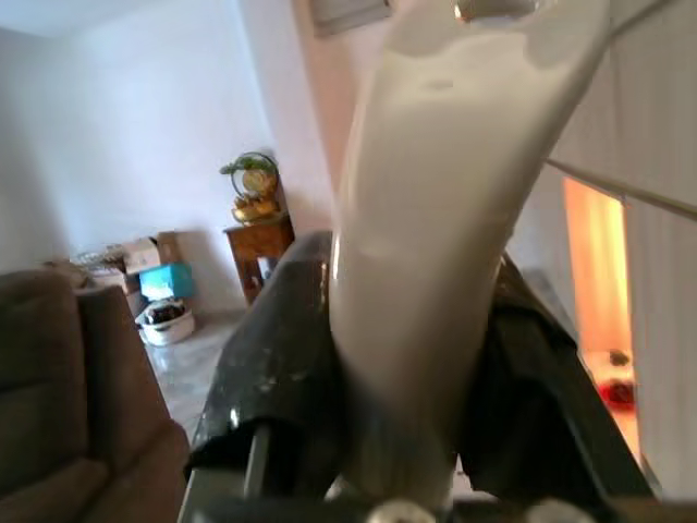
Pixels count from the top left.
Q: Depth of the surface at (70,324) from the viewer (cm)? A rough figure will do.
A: 92cm.
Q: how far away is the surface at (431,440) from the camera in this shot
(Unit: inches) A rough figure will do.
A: 3in.
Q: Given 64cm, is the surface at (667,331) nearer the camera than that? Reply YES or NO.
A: NO.
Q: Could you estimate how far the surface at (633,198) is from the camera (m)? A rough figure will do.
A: 0.98m.
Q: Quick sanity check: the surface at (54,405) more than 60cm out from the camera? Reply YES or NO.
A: YES.
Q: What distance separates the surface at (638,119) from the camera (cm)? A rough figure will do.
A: 91cm.
